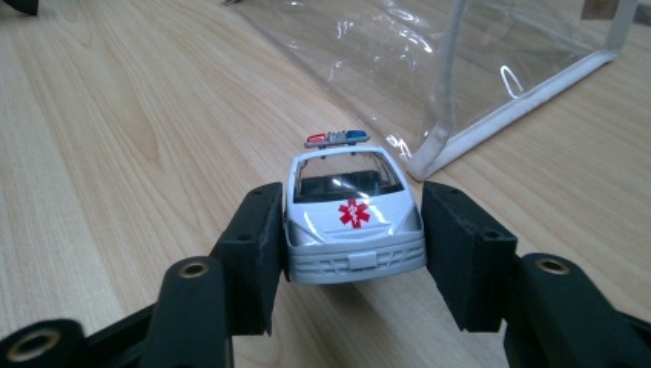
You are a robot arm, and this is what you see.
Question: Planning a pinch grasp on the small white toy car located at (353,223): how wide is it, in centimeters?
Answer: 3.5 cm

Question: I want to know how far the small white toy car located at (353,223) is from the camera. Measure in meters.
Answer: 0.085 m

